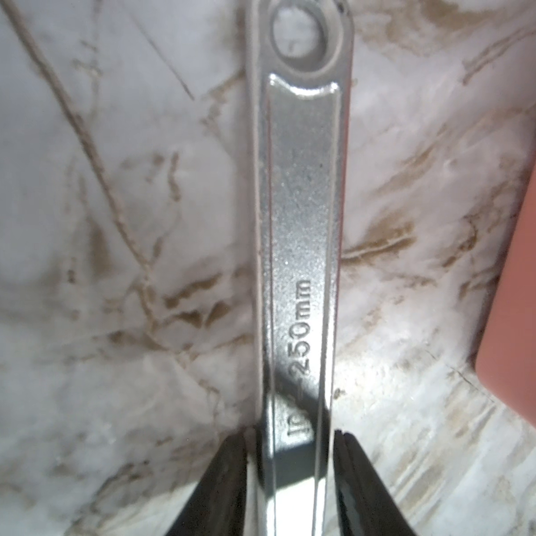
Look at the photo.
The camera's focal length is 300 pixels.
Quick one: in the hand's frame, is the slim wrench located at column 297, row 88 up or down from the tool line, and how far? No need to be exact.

The gripper's vertical error to the slim wrench located at column 297, row 88, expressed in its own frame, is 0.09 meters up.

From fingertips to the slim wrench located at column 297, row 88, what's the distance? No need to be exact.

The fingertips are 0.09 meters from the slim wrench located at column 297, row 88.

